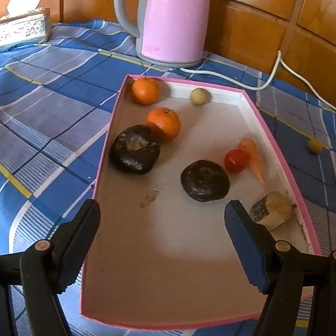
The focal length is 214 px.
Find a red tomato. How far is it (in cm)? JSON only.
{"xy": [234, 161], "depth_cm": 21.3}
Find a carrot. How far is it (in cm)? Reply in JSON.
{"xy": [253, 159], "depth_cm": 22.7}
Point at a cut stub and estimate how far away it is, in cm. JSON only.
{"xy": [271, 210], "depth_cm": 16.5}
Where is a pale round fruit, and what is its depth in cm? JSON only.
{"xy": [199, 95], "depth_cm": 30.6}
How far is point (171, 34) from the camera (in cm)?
36.5
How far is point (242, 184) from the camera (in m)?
0.22
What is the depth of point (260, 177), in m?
0.22
